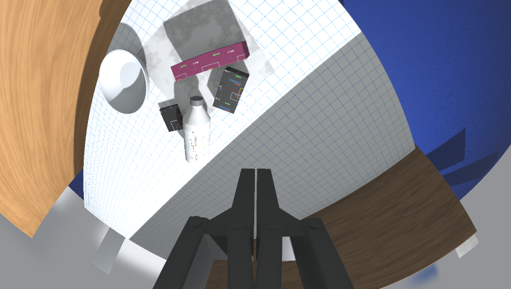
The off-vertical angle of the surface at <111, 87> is 46 degrees.
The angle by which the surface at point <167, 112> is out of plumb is 90 degrees.
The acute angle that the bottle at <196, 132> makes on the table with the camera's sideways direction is 81 degrees.
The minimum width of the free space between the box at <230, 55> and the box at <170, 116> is 9 cm.
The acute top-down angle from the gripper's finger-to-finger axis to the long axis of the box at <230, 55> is 15 degrees.
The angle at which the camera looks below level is 56 degrees.
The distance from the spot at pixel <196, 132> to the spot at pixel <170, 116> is 11 cm.
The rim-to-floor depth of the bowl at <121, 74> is 5 cm.
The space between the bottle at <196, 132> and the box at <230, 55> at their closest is 5 cm.
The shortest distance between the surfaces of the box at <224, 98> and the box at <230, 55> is 1 cm.
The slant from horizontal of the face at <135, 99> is 34 degrees.
